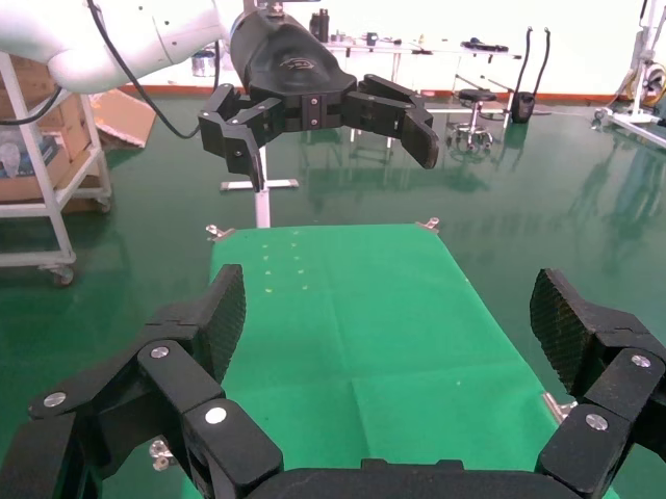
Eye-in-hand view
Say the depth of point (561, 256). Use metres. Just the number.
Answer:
2.438
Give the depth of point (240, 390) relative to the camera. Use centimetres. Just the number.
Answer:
86.6
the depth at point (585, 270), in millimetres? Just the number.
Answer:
2327
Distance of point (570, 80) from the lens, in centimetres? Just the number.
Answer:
466.4
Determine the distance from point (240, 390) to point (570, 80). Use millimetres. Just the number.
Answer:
5100
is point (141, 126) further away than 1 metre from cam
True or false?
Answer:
True.
